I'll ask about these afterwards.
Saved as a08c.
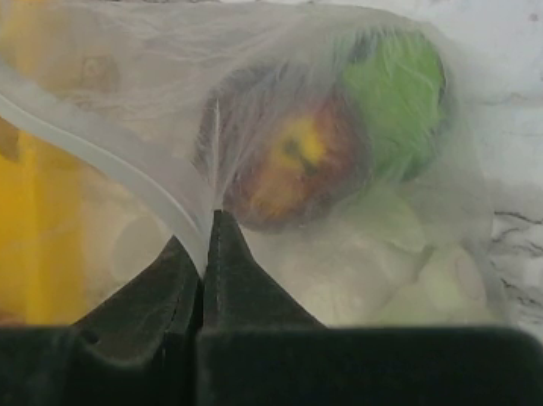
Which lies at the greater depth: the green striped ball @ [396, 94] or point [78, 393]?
That's the green striped ball @ [396, 94].
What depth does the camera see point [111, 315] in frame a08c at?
Depth: 8.3cm.
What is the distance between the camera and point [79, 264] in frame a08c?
About 42.1cm from the camera.
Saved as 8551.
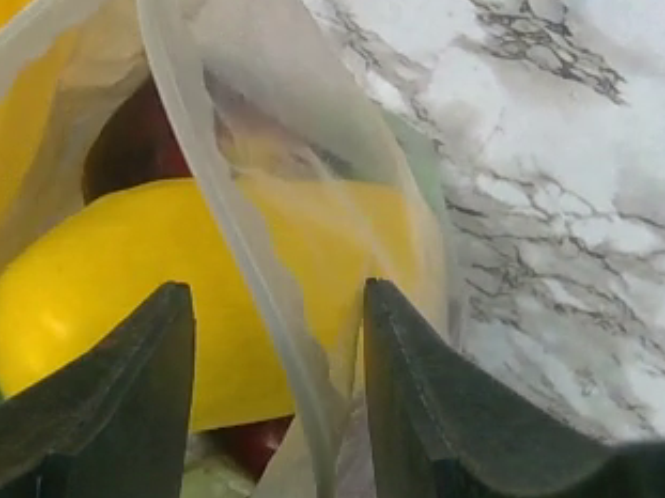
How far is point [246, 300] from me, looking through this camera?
Its depth is about 18.9cm.
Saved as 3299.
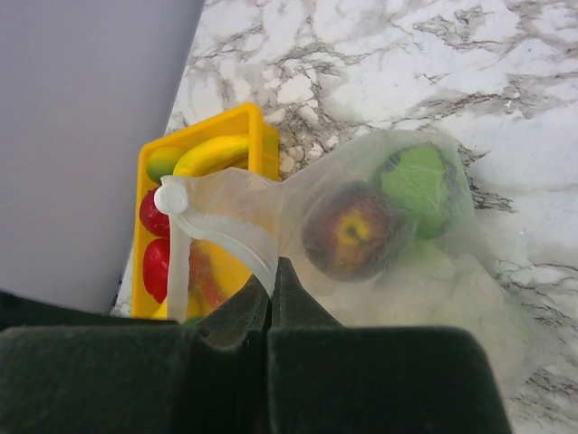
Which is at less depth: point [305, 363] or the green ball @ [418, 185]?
Should be point [305, 363].
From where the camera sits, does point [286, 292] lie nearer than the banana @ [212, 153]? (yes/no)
yes
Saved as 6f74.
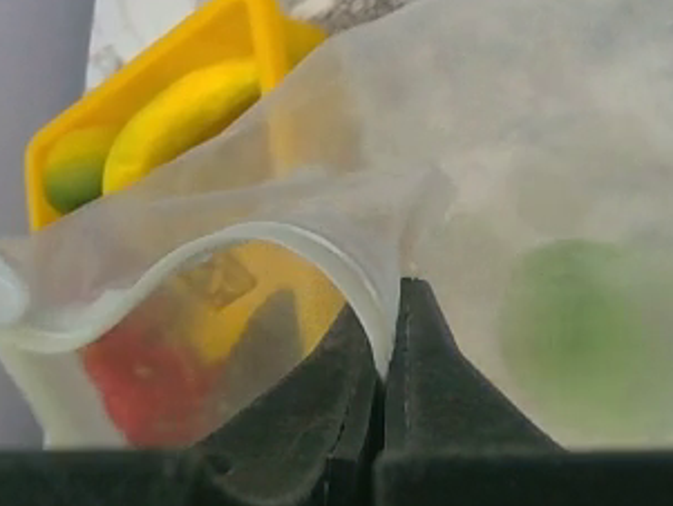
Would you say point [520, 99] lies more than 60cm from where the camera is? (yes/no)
no
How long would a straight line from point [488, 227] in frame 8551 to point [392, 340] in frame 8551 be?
Estimated: 25.4cm.
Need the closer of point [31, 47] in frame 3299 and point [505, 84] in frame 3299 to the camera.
Point [505, 84] in frame 3299 is nearer.
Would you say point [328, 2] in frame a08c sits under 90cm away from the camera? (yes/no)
yes
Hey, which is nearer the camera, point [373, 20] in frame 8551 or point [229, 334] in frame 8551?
Point [229, 334] in frame 8551 is closer to the camera.
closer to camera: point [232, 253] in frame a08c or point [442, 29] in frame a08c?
Point [232, 253] in frame a08c, it seems.
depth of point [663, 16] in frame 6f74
Point [663, 16] in frame 6f74 sits about 32.7cm away.
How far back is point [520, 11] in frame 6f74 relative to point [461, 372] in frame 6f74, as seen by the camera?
26.7cm, approximately.
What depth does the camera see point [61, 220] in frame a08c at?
Point [61, 220] in frame a08c sits about 42.0cm away.
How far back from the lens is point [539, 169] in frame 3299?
Depth: 29.2cm.
